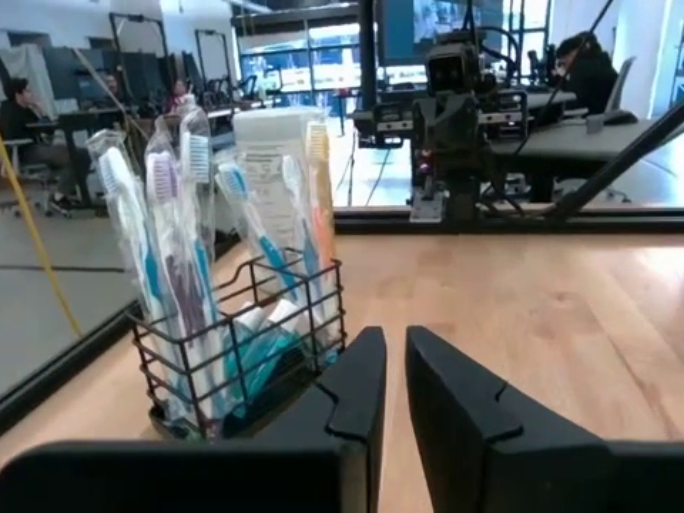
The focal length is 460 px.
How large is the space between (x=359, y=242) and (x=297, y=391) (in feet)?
1.226

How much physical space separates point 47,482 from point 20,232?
4743 mm

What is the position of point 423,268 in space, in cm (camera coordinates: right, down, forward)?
(10.6, 1.6, 59.8)

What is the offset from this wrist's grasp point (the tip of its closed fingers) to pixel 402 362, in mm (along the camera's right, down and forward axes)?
(42, 73, 295)

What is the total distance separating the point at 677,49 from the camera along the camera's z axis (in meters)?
4.442

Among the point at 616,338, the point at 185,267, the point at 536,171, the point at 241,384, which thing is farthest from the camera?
the point at 536,171

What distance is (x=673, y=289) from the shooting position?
1.610 ft

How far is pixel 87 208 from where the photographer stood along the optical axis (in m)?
4.293

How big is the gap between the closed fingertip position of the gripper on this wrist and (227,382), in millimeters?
237

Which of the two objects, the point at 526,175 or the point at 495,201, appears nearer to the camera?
the point at 495,201

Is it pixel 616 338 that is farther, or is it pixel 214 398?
pixel 616 338

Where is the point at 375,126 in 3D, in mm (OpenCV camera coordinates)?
(42, -163, 578)

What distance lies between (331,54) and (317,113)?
4.368 metres

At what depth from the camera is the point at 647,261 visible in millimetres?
563

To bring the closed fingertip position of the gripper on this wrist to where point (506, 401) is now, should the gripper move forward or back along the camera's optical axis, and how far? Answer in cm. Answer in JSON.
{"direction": "back", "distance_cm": 4.1}

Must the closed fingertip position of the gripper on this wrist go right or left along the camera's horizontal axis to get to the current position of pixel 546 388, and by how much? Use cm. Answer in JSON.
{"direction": "right", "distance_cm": 14.8}

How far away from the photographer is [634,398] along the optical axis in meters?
0.337

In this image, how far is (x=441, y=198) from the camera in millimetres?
788

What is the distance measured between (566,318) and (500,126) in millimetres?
230

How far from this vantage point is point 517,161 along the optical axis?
1.023 metres

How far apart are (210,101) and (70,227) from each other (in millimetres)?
1865

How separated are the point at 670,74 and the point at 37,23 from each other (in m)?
6.182

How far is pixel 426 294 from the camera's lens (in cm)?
53.0

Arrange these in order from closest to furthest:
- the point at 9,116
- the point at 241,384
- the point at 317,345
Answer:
the point at 241,384 → the point at 317,345 → the point at 9,116

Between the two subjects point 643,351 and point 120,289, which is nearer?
point 643,351

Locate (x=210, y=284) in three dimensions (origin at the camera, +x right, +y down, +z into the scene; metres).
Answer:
(-0.085, 0.018, 0.299)

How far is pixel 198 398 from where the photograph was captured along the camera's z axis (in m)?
0.301
